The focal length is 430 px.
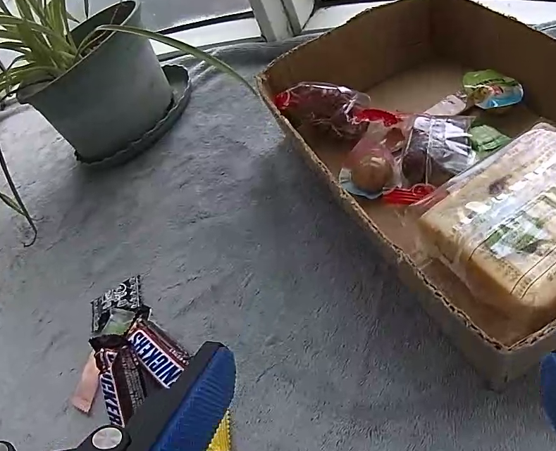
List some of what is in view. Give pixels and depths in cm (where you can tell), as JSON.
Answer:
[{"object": "black-and-white packet", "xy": [118, 300], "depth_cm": 29.7}, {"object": "potted spider plant", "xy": [100, 85], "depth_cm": 35.1}, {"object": "bread pack", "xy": [537, 219], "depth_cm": 17.1}, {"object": "yellow packet", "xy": [220, 440]}]

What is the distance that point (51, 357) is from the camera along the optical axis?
30.4 cm

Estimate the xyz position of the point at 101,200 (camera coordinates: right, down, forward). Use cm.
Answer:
(-17.0, -2.3, 39.1)

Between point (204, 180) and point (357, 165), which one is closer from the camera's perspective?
point (357, 165)

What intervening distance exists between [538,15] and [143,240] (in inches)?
15.47

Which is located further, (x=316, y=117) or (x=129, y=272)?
(x=129, y=272)

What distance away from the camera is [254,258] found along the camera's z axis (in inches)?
11.05

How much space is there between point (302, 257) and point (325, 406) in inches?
3.70

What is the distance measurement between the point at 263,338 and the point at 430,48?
26.8cm

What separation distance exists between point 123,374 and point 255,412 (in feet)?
0.267

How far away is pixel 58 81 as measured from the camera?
12.83 inches

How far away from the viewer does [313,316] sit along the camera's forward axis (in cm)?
24.1

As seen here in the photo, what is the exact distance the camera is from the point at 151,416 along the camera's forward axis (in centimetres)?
8.2

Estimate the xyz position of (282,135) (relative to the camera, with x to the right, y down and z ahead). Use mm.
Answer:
(2, -72, 344)

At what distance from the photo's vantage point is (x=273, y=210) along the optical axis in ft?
0.983

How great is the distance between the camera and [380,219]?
0.256m

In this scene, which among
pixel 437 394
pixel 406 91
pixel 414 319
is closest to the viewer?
pixel 437 394

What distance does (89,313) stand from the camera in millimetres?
313
